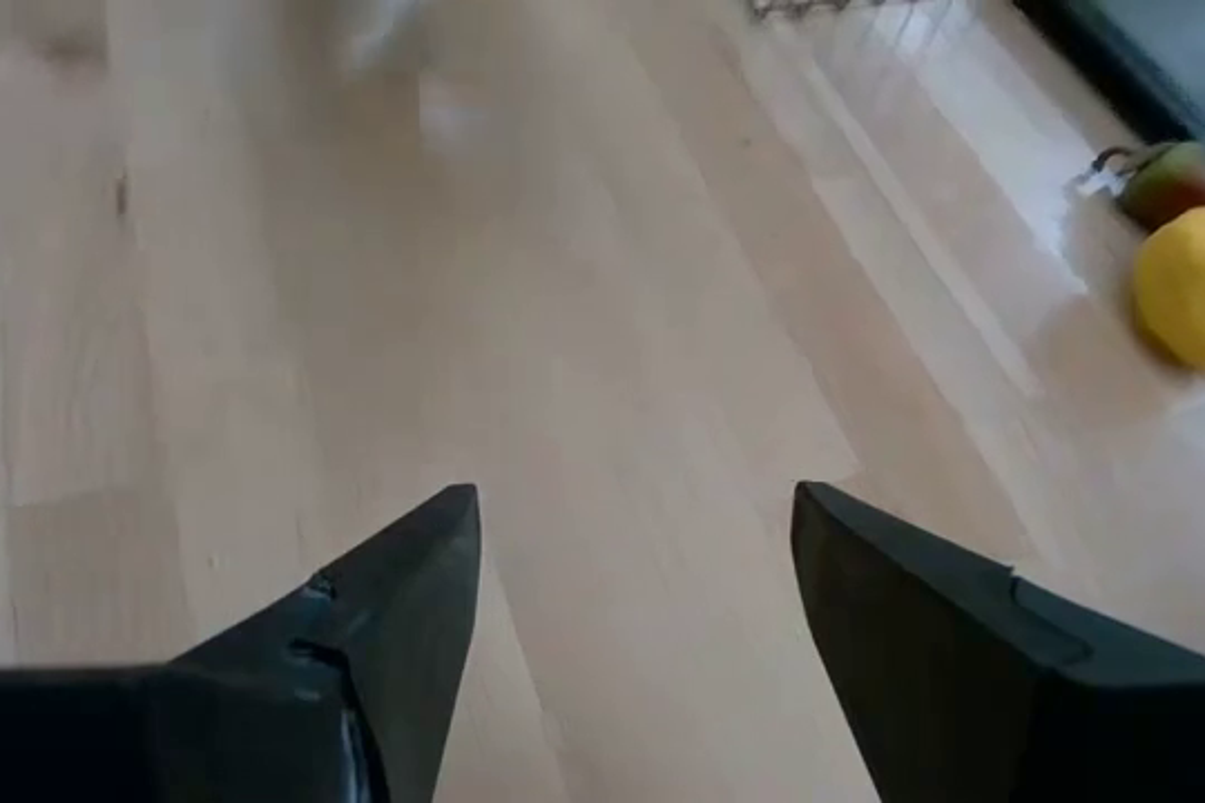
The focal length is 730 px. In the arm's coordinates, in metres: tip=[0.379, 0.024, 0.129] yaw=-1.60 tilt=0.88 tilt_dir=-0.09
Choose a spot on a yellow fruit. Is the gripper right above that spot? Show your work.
Yellow fruit: at (1203, 271)
Going straight down, the gripper lands at: (564, 668)
Error right in the picture ≈ 0.248 m
Error up in the picture ≈ 0.145 m
Picture right, in the arm's axes = (cos(yaw), sin(yaw)) = (cos(-1.60), sin(-1.60)) = (-0.029, -1.000)
Picture up, in the arm's axes = (-sin(yaw), cos(yaw)) = (1.000, -0.029)
Move = error right × picture right + error up × picture up = 0.248 × (-0.029, -1.000) + 0.145 × (1.000, -0.029) = (0.138, -0.252) m
Target = tip + move = (0.379, 0.024) + (0.138, -0.252) = (0.517, -0.228) m
Length of the move = √(0.138² + (-0.252)²) = 0.287 m
Lined up (within 0.02 m)? 0.287 ≥ 0.02, so no
